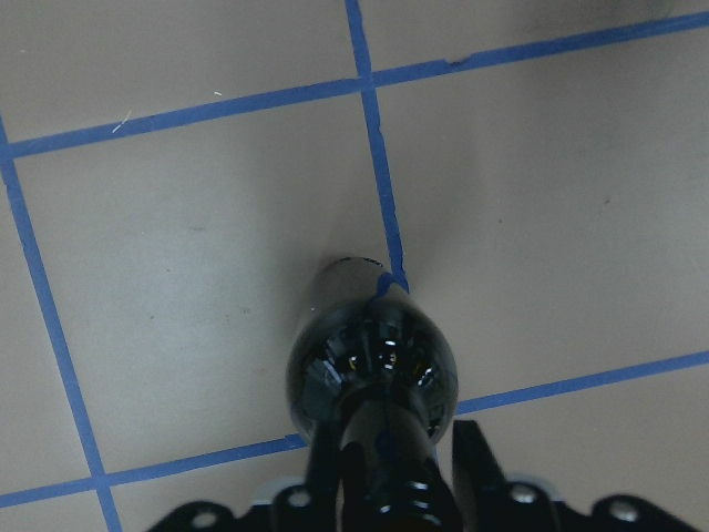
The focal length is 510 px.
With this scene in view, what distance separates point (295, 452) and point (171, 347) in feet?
0.390

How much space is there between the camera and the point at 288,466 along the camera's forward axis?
0.381 m

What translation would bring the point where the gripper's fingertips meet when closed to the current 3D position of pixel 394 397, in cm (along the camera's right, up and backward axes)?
(0.0, 1.4, -1.3)

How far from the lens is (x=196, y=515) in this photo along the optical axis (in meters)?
0.104

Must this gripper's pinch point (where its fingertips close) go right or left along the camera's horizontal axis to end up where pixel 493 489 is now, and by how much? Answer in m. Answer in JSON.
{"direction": "right", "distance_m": 0.019}

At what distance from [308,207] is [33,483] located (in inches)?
11.26

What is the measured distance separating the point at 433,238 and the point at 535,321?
9.8cm

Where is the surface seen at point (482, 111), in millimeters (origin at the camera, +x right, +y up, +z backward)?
(83, 103, -345)

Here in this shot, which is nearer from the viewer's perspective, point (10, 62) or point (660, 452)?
point (10, 62)

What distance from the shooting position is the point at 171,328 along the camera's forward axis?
0.359 m

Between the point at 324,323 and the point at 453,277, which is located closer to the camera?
the point at 324,323

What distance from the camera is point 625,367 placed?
1.251ft

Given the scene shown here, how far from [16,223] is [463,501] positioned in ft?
1.117

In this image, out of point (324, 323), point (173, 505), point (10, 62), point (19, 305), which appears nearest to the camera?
point (324, 323)

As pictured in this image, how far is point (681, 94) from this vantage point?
0.350 m

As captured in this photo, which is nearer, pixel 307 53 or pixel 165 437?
pixel 307 53

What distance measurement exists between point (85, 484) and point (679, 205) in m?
0.474

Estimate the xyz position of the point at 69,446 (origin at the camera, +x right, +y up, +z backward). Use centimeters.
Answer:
(-21.0, -13.1, -36.9)

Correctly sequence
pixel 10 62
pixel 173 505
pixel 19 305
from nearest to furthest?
pixel 10 62 < pixel 19 305 < pixel 173 505

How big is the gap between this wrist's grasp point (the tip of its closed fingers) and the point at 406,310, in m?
0.064

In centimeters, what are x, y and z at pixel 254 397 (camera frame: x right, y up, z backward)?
(-7.6, -9.6, -37.0)

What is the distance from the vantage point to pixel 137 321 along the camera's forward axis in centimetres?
35.7

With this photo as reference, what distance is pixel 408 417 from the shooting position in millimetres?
160

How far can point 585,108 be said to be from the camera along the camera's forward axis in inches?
13.70

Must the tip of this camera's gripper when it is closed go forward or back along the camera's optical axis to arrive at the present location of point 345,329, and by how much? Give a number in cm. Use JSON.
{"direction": "forward", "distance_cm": 3.7}

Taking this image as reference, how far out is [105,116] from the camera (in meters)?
0.333

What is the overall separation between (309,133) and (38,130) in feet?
0.578
